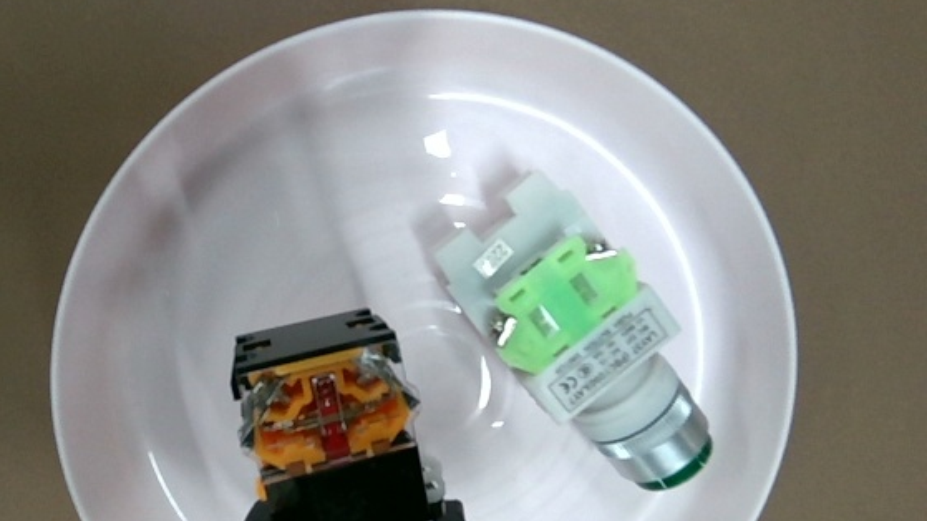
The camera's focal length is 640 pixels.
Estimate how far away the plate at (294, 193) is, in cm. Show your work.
Actual span ≈ 17.7 cm
Opposite edges: (60, 301), (793, 323)
Span in pixels = √((793 - 60)² + (323 - 301)²) = 733 px
Depth = focal length · actual span / span in pixels = 640 · 17.7 / 733 = 15.5 cm
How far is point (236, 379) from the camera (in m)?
0.134
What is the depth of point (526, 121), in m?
0.159
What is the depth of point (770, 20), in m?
0.164
